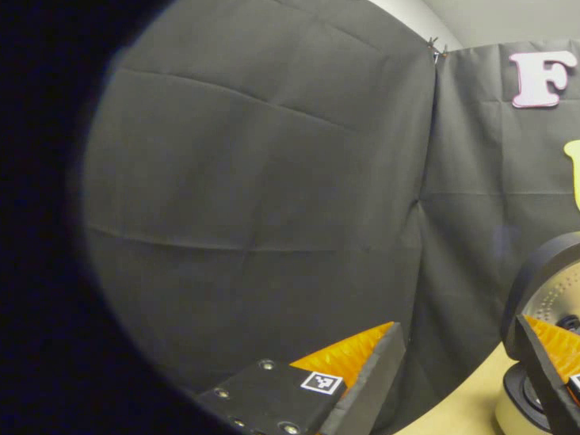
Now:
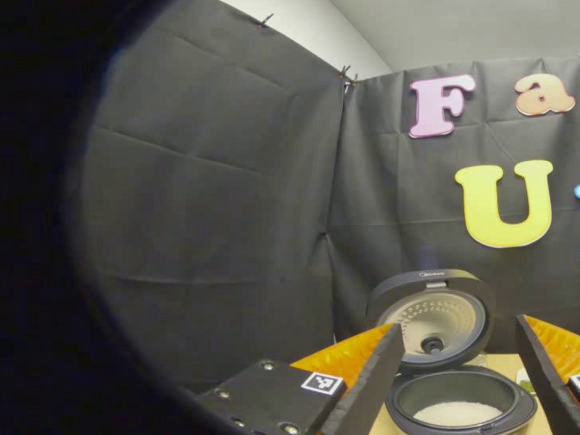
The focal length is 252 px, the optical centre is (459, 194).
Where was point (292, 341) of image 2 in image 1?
[365, 317]
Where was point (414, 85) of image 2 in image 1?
[512, 57]
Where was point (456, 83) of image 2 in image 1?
[557, 58]
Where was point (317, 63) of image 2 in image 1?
[406, 31]
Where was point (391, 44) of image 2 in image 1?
[468, 25]
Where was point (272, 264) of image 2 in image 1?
[358, 230]
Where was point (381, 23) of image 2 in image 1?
[454, 3]
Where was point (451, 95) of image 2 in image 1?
[553, 69]
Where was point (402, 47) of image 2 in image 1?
[480, 27]
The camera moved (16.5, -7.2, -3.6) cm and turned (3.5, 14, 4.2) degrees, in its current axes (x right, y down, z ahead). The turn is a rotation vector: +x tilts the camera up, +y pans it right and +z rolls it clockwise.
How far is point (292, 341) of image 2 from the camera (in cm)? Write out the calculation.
In image 1: (365, 317)
Lens distortion: too large to triangulate
Depth ≈ 59.1 cm
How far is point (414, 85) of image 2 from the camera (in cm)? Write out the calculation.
In image 1: (512, 57)
Lens distortion: too large to triangulate
Depth ≈ 109.3 cm
